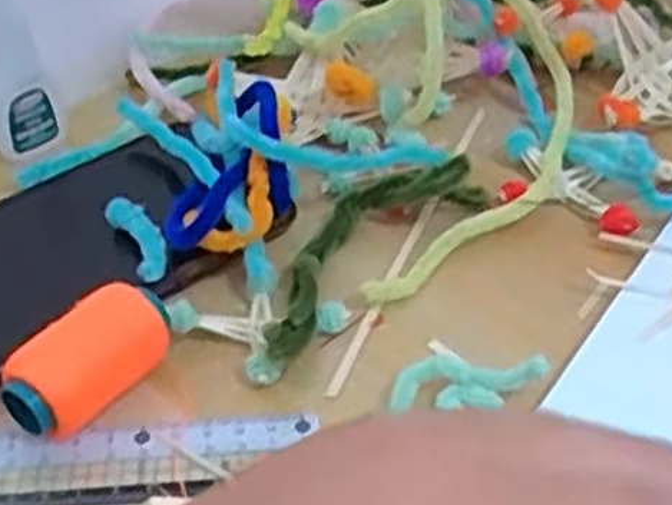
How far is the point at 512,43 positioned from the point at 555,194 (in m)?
0.08

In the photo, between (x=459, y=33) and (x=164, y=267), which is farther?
(x=459, y=33)

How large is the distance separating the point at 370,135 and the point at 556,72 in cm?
9.4

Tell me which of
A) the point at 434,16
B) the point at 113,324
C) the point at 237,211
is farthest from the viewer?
the point at 434,16

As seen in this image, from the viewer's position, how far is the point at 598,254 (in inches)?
15.05

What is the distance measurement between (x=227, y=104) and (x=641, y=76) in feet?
0.60

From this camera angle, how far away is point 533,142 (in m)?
0.42

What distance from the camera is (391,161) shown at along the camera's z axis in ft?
1.31

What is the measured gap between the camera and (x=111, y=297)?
0.33 metres

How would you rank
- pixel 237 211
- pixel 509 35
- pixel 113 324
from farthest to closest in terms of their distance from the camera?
pixel 509 35
pixel 237 211
pixel 113 324

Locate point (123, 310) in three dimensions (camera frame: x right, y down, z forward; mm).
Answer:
(-67, 19, 329)

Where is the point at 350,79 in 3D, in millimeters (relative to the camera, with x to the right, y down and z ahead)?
(6, -72, 429)

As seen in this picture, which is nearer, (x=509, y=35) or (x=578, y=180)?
(x=578, y=180)

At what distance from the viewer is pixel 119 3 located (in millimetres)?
474

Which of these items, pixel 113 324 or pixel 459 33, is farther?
pixel 459 33

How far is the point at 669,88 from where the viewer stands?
45.4 centimetres

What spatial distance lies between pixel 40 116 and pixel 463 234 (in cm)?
18.0

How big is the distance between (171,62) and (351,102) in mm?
85

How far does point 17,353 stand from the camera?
1.029 ft

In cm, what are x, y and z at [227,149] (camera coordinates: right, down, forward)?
(-4.0, -3.8, 38.4)

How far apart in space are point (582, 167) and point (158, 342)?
0.19 m

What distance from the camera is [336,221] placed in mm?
389

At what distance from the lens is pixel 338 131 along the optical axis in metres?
0.43
